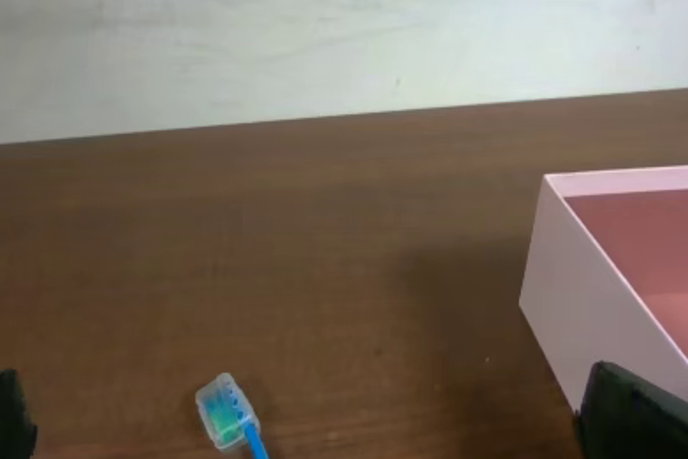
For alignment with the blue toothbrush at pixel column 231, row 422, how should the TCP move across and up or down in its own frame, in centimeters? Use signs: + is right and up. [-3.8, -14.8]
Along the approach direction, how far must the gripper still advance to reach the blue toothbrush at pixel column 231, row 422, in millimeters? 128
